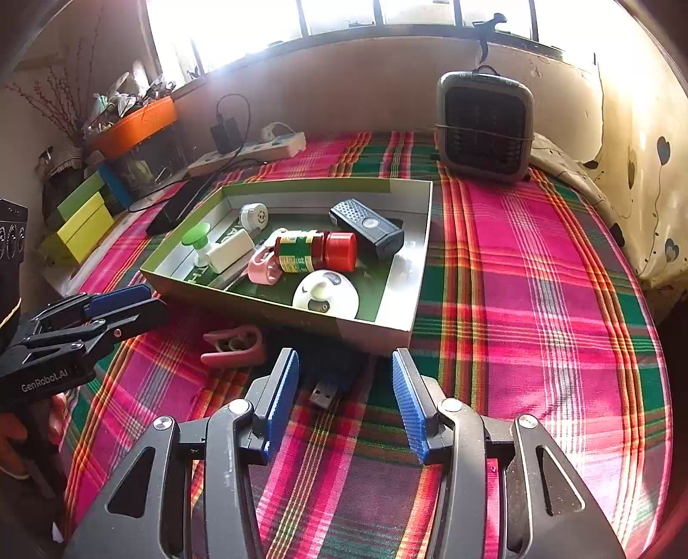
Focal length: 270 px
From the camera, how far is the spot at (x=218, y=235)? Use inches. About 11 in
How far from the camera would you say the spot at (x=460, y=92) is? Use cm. About 21 cm
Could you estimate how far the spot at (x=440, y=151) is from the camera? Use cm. About 28 cm
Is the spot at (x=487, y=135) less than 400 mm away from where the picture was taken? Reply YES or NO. YES
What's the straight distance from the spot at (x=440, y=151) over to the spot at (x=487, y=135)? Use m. About 0.07 m
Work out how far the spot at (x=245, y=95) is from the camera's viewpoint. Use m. About 0.43 m
